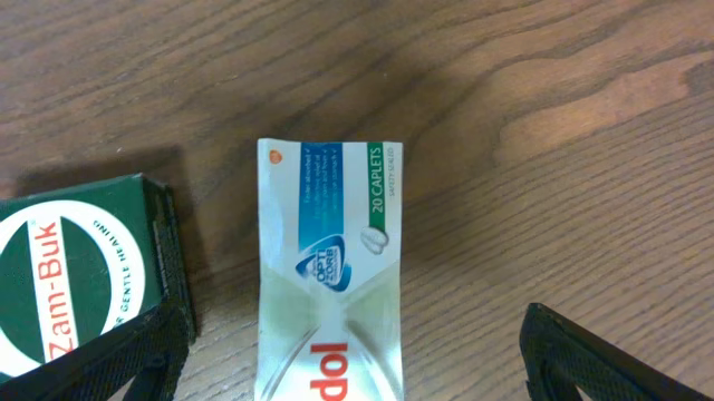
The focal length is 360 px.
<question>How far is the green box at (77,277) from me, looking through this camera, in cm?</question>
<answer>11.5 cm.</answer>
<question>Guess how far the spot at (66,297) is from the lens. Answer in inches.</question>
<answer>4.5 in.</answer>
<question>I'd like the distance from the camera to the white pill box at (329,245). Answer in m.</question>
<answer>0.116 m.</answer>
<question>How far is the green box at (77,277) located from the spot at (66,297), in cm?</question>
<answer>0.7 cm.</answer>
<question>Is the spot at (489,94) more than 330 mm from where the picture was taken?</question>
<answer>No.</answer>
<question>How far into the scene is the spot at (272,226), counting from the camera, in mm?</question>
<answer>116 mm.</answer>
